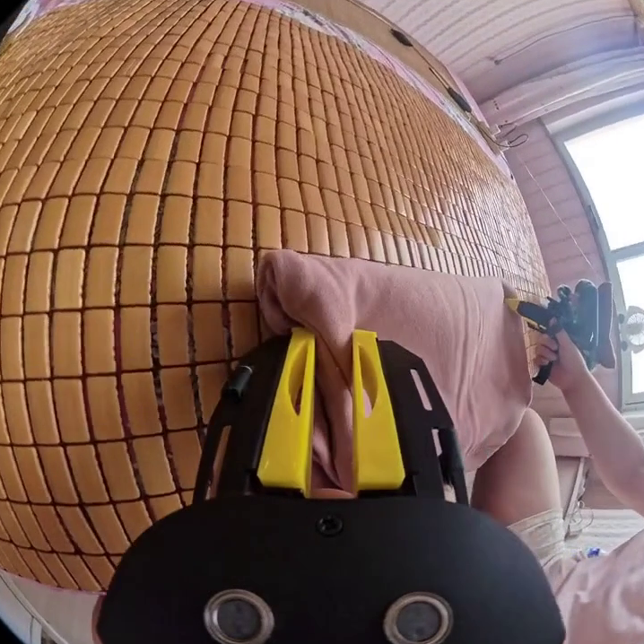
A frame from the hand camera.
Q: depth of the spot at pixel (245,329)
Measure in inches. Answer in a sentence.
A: From the viewpoint of this photo, the spot at pixel (245,329) is 7.4 in away.
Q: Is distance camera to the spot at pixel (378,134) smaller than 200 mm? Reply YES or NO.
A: NO
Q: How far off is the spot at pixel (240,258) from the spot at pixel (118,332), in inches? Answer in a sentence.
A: The straight-line distance between the spot at pixel (118,332) and the spot at pixel (240,258) is 4.2 in.
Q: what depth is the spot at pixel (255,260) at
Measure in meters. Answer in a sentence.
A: The distance between the lens and the spot at pixel (255,260) is 0.199 m.
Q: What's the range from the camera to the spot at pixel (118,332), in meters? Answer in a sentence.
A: The camera is separated from the spot at pixel (118,332) by 0.139 m.
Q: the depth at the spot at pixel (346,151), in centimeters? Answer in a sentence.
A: Relative to the camera, the spot at pixel (346,151) sits at a depth of 29.8 cm.
